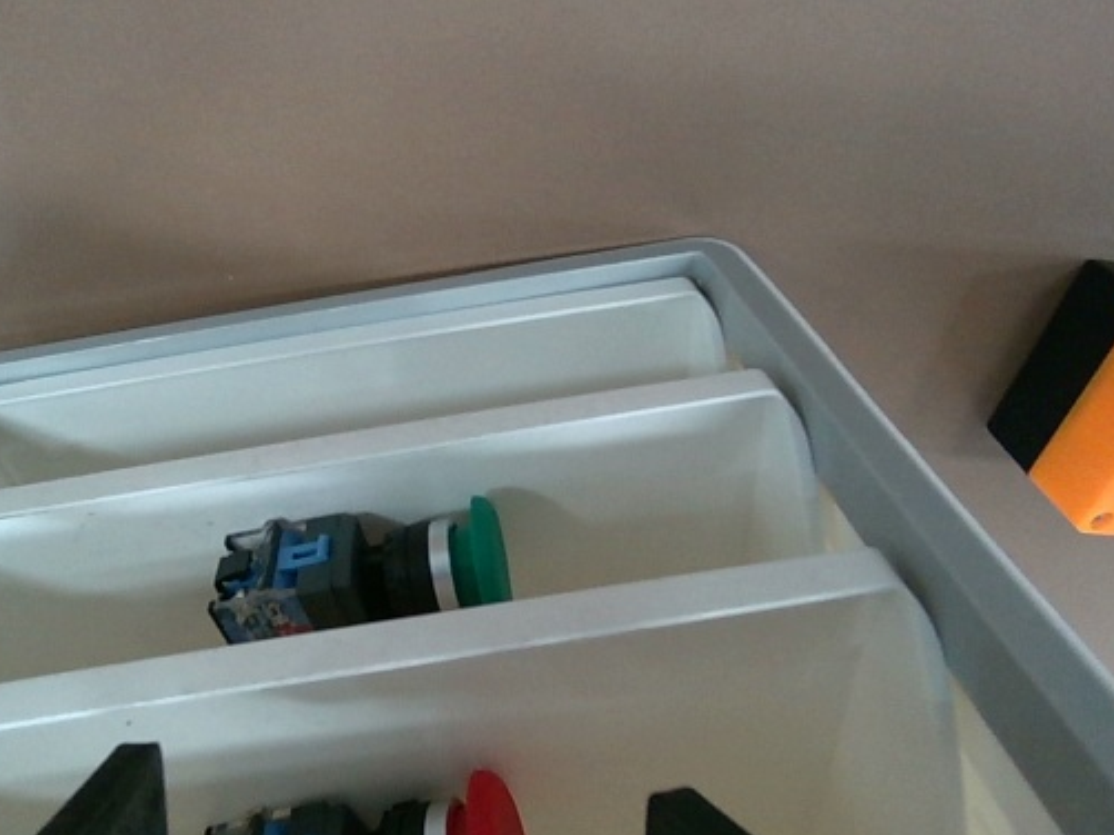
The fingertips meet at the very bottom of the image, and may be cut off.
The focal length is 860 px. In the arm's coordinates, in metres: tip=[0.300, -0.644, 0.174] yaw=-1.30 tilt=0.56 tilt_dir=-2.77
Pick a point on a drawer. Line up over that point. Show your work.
Drawer: pixel (420, 693)
Where the gripper would land: (414, 688)
Error right in the image ≈ 0.002 m
Error up in the image ≈ -0.001 m
Image right, in the arm's axes = (cos(yaw), sin(yaw)) = (cos(-1.30), sin(-1.30)) = (0.267, -0.964)
Image up, in the arm's axes = (-sin(yaw), cos(yaw)) = (0.964, 0.267)
Move = error right × image right + error up × image up = 0.002 × (0.267, -0.964) + (-0.001) × (0.964, 0.267) = (0.000, -0.002) m
Goal = tip + move = (0.300, -0.644) + (0.000, -0.002) = (0.300, -0.646) m
Distance to move = √(0.000² + (-0.002)²) = 0.002 m
Already lined up (within 0.02 m)? 0.002 < 0.02, so yes
